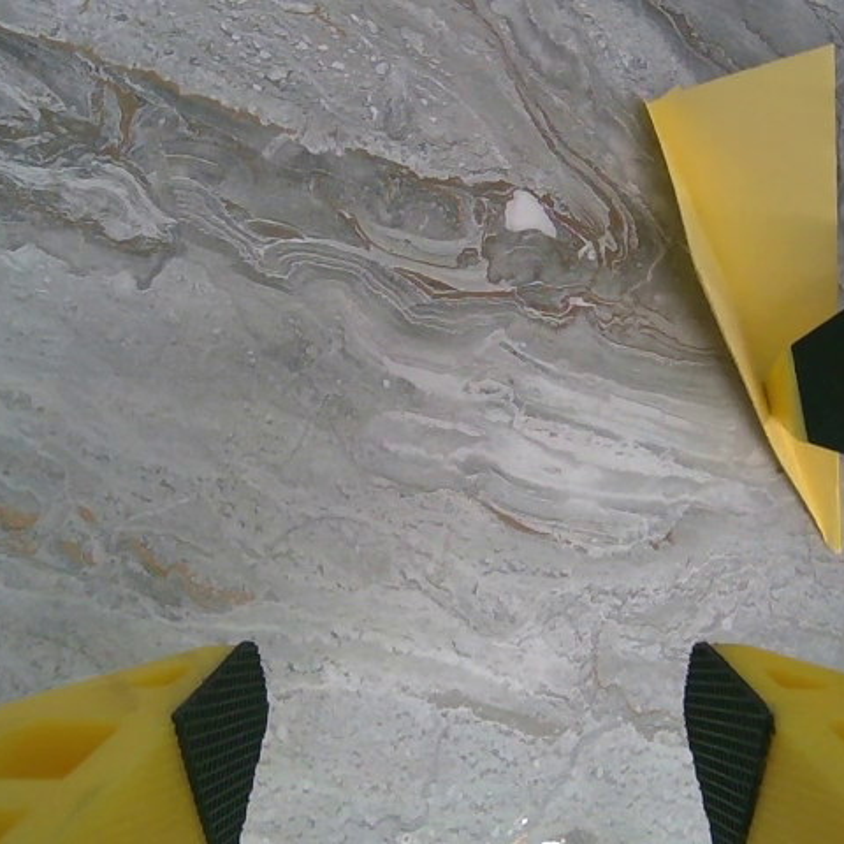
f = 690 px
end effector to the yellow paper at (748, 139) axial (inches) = 8.9
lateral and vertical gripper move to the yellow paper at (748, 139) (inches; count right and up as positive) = [4.3, 2.2]
